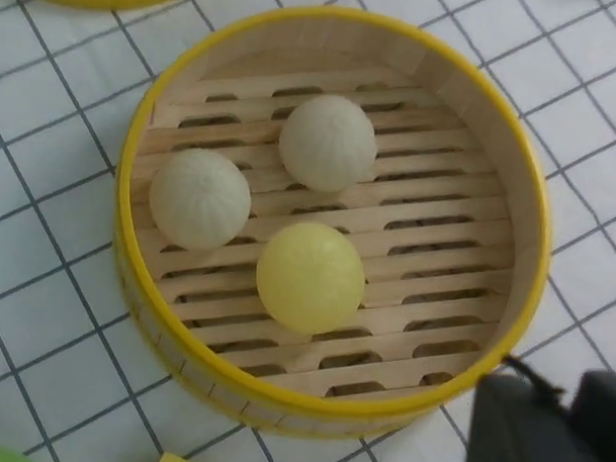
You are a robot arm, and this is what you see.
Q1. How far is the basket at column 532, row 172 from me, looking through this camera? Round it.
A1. 49 cm from the camera.

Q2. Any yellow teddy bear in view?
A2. no

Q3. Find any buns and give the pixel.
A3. column 199, row 197

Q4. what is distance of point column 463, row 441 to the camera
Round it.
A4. It's about 49 cm away.

